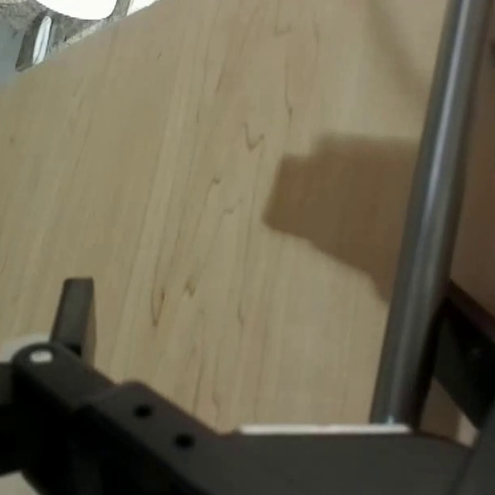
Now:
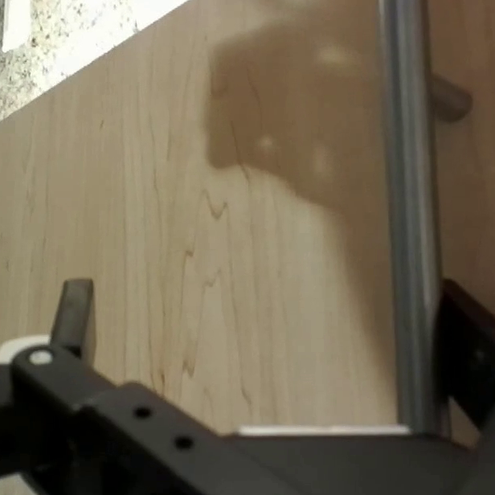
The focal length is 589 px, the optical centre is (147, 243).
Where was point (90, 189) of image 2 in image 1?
[107, 111]
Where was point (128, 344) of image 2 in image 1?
[97, 263]
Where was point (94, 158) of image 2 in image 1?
[117, 81]
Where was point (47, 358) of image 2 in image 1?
on the gripper
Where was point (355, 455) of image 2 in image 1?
on the gripper
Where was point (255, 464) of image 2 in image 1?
on the gripper
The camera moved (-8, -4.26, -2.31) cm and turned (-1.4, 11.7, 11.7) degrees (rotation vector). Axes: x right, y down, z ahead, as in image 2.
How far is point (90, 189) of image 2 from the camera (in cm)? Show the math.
Match in image 1: (107, 111)
Lens distortion: small
Without the rotation = (107, 111) rotated by (1.4, -11.7, -11.7) degrees = (-46, 114)
Disparity in x = -46 - 90 = -136 px
Pixels from centre = -46 - 147 = -193 px
Depth = (focal length * move right - pixels from centre * move ahead) / disparity = (589 * (-8) - (-193) * (-2.31)) / (-136) = (-4712 - 445.83) / (-136) = -5157.83 / (-136) = 37.9 cm
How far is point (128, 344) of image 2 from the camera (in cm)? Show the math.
Match in image 1: (97, 263)
Lens distortion: small
Without the rotation = (97, 263) rotated by (1.4, -11.7, -11.7) degrees = (-23, 272)
Disparity in x = -23 - 128 = -151 px
Pixels from centre = -23 - 147 = -170 px
Depth = (focal length * move right - pixels from centre * move ahead) / disparity = (589 * (-8) - (-170) * (-2.31)) / (-151) = (-4712 - 392.7) / (-151) = -5104.7 / (-151) = 33.8 cm
